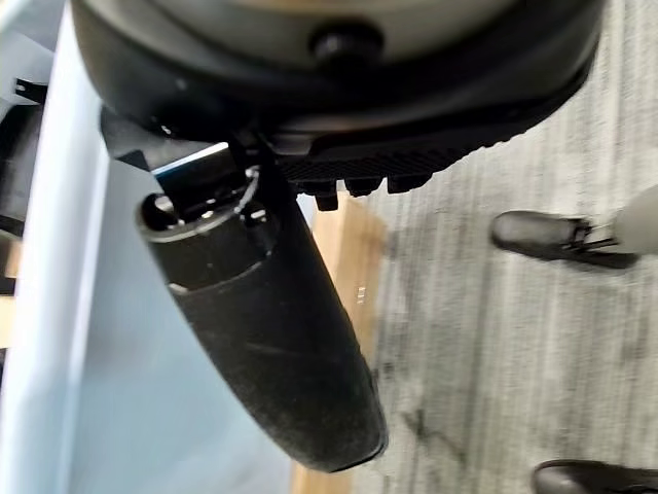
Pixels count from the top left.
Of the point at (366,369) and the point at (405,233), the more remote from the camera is the point at (405,233).
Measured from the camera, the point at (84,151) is 0.162 m away.
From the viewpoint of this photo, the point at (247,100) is 0.051 m away.
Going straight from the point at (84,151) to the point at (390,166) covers 0.172 m.
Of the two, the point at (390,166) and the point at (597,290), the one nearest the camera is the point at (390,166).
